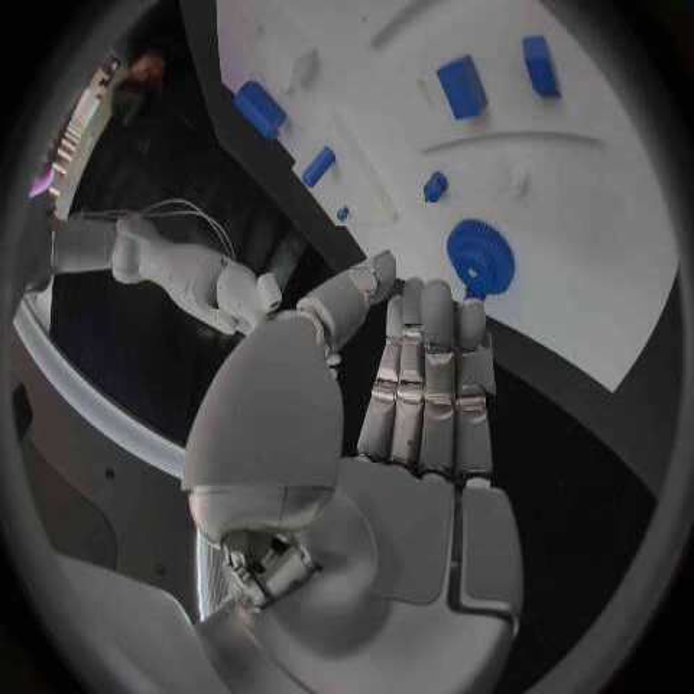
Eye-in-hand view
Query: Which would the camera see as farther away: the point at (341, 190) or the point at (511, 245)?
Options: the point at (341, 190) | the point at (511, 245)
Result: the point at (341, 190)
Query: Which is the more faraway one, the point at (404, 166) or the point at (356, 180)?
Options: the point at (356, 180) | the point at (404, 166)
Result: the point at (356, 180)
Query: Give the depth of the point at (357, 140) relative to the camera.
Options: 259 mm | 74 mm | 139 mm
Result: 139 mm
Query: How far away from the viewer does the point at (466, 213) sit?
Options: 78 mm | 49 mm | 31 mm | 124 mm
Result: 124 mm
